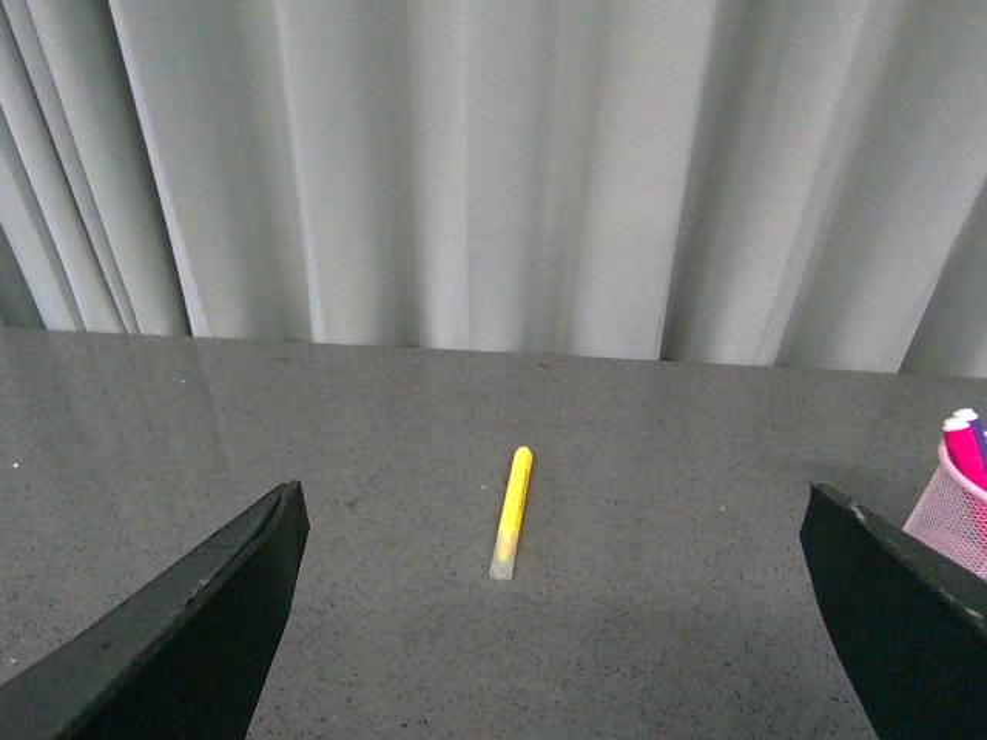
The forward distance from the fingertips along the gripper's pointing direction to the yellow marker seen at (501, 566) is 0.225 m.
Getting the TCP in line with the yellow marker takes 0.002 m to the left and 0.255 m down.
